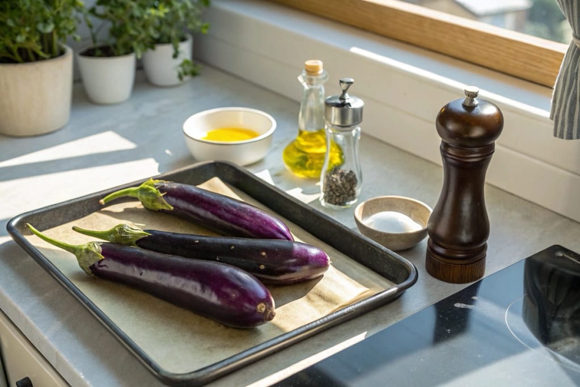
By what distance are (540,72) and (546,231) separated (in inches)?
12.5

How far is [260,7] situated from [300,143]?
0.62m

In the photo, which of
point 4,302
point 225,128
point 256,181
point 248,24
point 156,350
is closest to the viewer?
point 156,350

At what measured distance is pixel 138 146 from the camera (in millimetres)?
1358

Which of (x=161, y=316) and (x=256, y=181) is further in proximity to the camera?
(x=256, y=181)

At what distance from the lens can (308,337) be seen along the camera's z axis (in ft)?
2.67

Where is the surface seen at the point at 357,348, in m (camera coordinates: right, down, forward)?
(0.08, 0.18, 0.80)

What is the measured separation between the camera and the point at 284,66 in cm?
158

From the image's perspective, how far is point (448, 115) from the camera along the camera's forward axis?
853mm

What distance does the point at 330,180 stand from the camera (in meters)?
1.12

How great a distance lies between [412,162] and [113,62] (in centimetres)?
70

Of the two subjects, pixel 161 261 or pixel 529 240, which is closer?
pixel 161 261

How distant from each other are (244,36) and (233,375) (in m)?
1.07

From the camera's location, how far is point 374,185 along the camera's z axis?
121 centimetres

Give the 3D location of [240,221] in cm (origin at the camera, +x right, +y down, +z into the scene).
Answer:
(-7, 4, 97)

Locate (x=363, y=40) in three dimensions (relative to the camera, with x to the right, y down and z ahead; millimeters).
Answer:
(157, -328, 1475)

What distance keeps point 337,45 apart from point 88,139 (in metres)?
0.55

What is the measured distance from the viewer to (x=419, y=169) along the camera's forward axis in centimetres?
126

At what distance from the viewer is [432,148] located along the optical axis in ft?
4.19

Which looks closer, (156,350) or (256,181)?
(156,350)

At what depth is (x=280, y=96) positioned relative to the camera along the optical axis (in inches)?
63.2

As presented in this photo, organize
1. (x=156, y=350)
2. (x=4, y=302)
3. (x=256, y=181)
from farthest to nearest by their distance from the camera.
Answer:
1. (x=256, y=181)
2. (x=4, y=302)
3. (x=156, y=350)

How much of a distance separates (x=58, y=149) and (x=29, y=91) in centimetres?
13
